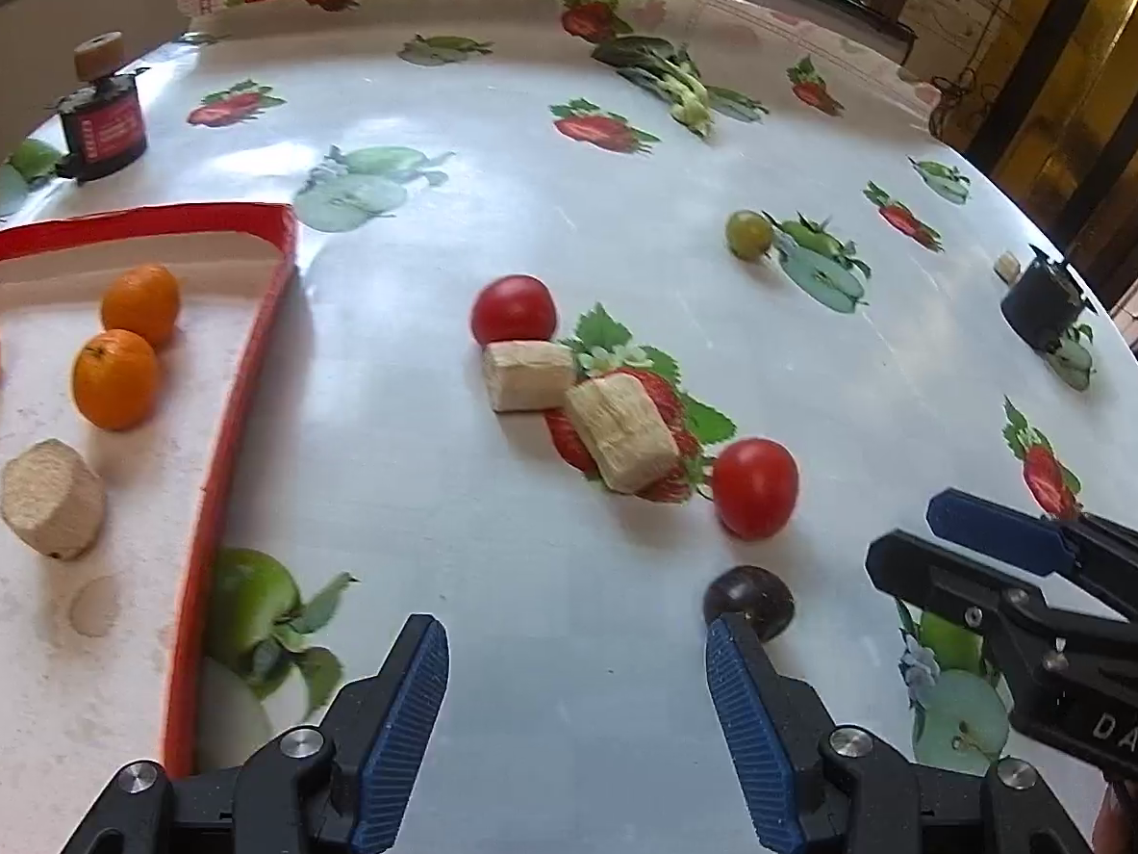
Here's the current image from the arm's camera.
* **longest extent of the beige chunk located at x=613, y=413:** 0.038 meters
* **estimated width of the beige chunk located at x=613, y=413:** 0.026 meters
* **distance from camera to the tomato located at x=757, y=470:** 0.188 meters
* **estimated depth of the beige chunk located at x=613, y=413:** 0.189 meters
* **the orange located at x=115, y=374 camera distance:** 0.153 meters
